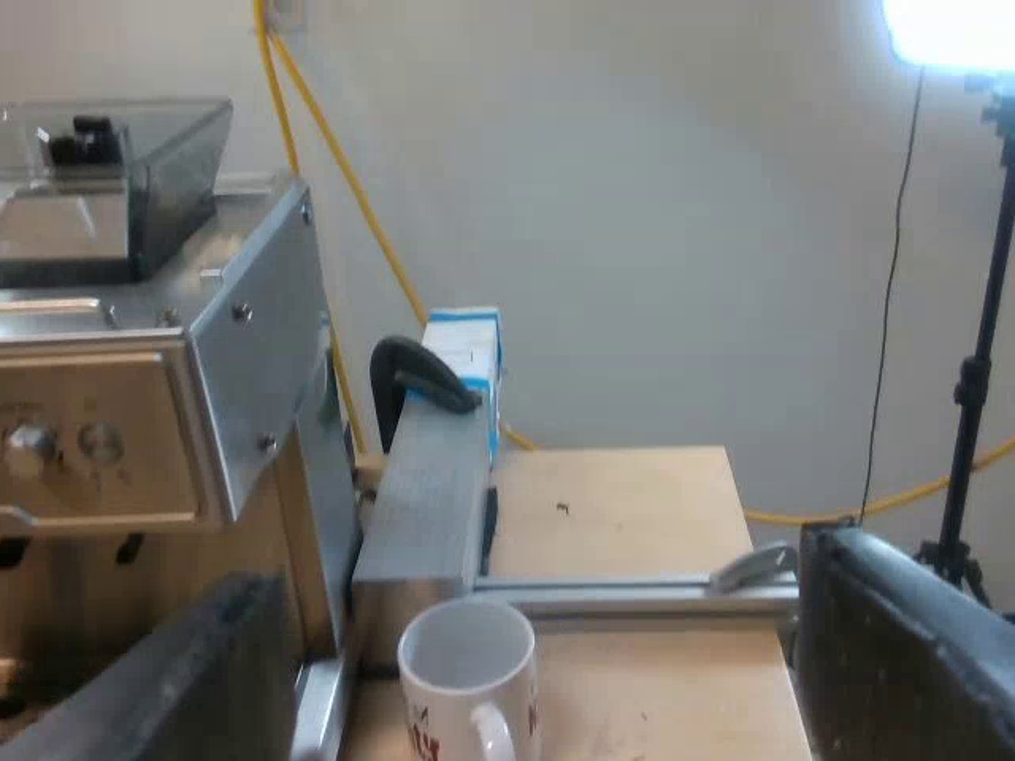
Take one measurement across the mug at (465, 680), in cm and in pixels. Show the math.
Actual size ≈ 7.9 cm
Edge pixels: (399, 683), (536, 677)
Apparent size = sqrt((536 - 399)^2 + (683 - 677)^2) = 137 px
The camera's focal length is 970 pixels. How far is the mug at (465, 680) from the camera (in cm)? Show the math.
Distance from the camera = focal length * actual size / apparent size = 970 * 7.9 / 137 = 55.9 cm
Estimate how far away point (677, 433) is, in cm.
136.2
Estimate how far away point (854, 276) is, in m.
1.251
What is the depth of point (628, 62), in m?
1.133
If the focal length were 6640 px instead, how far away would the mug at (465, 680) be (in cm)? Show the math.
Distance from the camera = focal length * actual size / apparent size = 6640 * 7.9 / 137 = 382.9 cm
